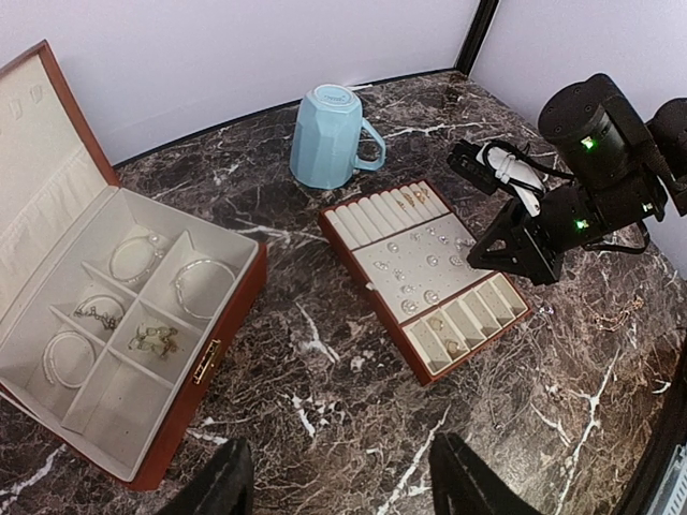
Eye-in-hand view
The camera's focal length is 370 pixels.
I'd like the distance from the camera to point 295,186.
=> approximately 446 mm
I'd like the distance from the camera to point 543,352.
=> approximately 364 mm
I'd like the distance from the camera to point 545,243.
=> approximately 285 mm
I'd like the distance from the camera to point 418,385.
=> approximately 327 mm
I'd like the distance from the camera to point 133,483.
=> approximately 198 mm
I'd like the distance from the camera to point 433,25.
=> approximately 631 mm
